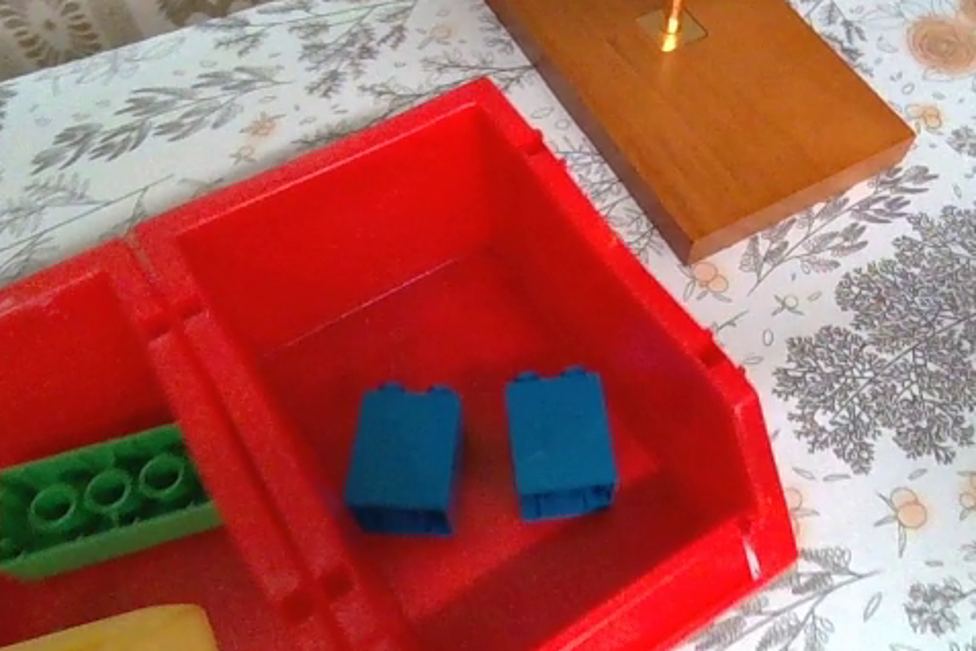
- From the camera's view, does the green brick located at (80,508) add to the count of things on the gripper's right side?
= no
- Counting pixel columns from the left edge, does the green brick located at (80,508) come after the middle column?
= no
